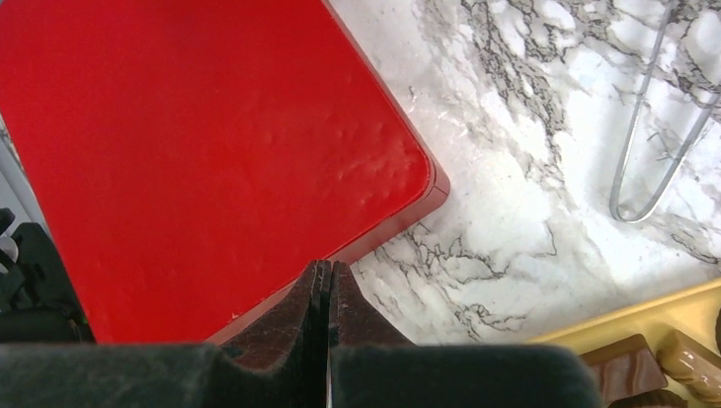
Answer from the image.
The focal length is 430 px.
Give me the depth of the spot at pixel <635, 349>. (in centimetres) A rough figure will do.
The spot at pixel <635, 349> lies at roughly 19 centimetres from the camera.

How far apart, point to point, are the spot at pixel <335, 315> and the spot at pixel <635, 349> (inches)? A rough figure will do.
Between the spot at pixel <335, 315> and the spot at pixel <635, 349>, the distance is 7 inches.

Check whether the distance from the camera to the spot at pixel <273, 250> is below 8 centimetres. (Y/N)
N

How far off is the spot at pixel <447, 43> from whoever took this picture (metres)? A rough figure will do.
Seen from the camera, the spot at pixel <447, 43> lies at a depth of 0.24 metres.

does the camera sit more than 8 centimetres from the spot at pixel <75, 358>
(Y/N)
N

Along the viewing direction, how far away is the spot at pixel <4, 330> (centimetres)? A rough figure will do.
In camera coordinates, the spot at pixel <4, 330> has a depth of 26 centimetres.

